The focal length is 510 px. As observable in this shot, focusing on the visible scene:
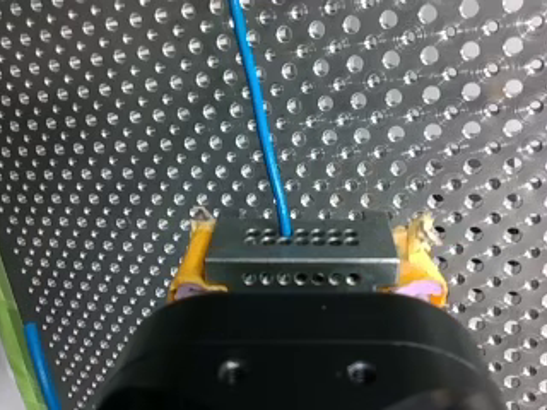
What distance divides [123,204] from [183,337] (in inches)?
12.82

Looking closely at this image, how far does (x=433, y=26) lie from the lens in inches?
10.04

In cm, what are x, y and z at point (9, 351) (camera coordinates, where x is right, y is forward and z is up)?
(-27.2, 54.4, -15.1)

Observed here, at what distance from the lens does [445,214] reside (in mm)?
288

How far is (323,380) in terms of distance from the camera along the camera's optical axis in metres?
0.07

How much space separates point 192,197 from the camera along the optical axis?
0.36m

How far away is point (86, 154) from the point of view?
38.8cm

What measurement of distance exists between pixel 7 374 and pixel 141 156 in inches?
13.93

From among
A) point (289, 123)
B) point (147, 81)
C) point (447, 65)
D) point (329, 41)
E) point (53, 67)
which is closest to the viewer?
point (447, 65)

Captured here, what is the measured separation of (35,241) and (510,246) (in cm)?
37.9

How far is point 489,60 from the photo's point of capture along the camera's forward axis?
0.25 metres

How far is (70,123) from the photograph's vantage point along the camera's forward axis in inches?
15.16

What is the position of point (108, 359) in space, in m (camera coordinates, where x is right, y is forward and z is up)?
(-0.149, 0.474, -0.141)

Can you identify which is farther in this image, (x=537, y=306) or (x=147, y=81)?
(x=147, y=81)

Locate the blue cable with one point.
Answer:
(267, 146)

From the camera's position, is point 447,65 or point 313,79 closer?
point 447,65

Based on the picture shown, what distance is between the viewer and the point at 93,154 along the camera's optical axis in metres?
0.39

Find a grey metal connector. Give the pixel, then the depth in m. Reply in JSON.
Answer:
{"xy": [298, 251], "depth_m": 0.115}

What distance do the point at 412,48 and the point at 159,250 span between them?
23.5 cm
